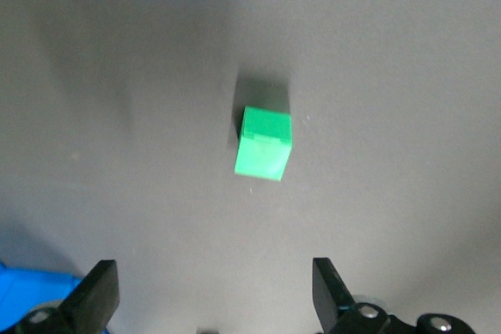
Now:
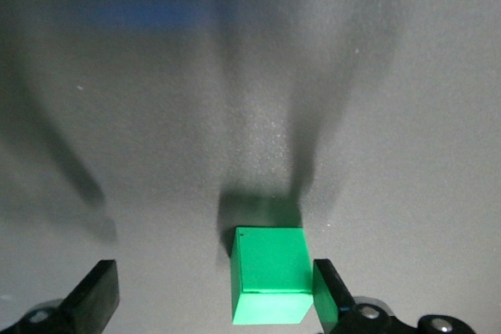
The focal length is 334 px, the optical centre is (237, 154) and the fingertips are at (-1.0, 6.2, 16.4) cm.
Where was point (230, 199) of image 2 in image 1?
[243, 82]
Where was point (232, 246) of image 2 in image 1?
[241, 123]
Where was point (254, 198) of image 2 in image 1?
[259, 84]
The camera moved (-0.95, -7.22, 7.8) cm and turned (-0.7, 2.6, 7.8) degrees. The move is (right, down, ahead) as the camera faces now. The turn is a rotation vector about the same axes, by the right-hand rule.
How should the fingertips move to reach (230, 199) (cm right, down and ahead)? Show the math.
Match in image 1: (243, 82)
Lens distortion: small
Corrected for the turn = (243, 82) rotated by (0.7, -2.6, -7.8) degrees = (218, 79)
Disparity in y = 79 - 199 = -120 px
Pixels from centre = 79 - 154 = -75 px
Depth = (focal length * move down - pixels from centre * move ahead) / disparity = (334 * (-7.22) - (-75) * 7.8) / (-120) = (-2411.48 - (-585)) / (-120) = -1826.48 / (-120) = 15.2 cm
Right of the camera = (x - centre x) * depth / focal length = (230 - 237) * 15.2 / 334 = -0.3 cm
Down from the camera = (y - centre y) * depth / focal length = (199 - 154) * 15.2 / 334 = 2.0 cm
From the fingertips = (right, down, depth) - fingertips = (-0.3, 2.0, 15.2) - (-1.0, 6.2, 16.4) = (0.7, -4.2, -1.2) cm
Between the fingers? no
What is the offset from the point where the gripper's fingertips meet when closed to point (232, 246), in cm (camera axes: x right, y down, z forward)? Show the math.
Match in image 1: (241, 123)
Lens distortion: small
Corrected for the turn = (241, 123) rotated by (0.7, -2.6, -7.8) degrees = (221, 120)
Disparity in y = 120 - 246 = -126 px
Pixels from centre = 120 - 154 = -34 px
Depth = (focal length * move down - pixels from centre * move ahead) / disparity = (334 * (-7.22) - (-34) * 7.8) / (-126) = (-2411.48 - (-265.2)) / (-126) = -2146.28 / (-126) = 17.0 cm
Right of the camera = (x - centre x) * depth / focal length = (232 - 237) * 17.0 / 334 = -0.3 cm
Down from the camera = (y - centre y) * depth / focal length = (246 - 154) * 17.0 / 334 = 4.7 cm
From the fingertips = (right, down, depth) - fingertips = (-0.3, 4.7, 17.0) - (-1.0, 6.2, 16.4) = (0.7, -1.5, 0.6) cm
Between the fingers? maybe
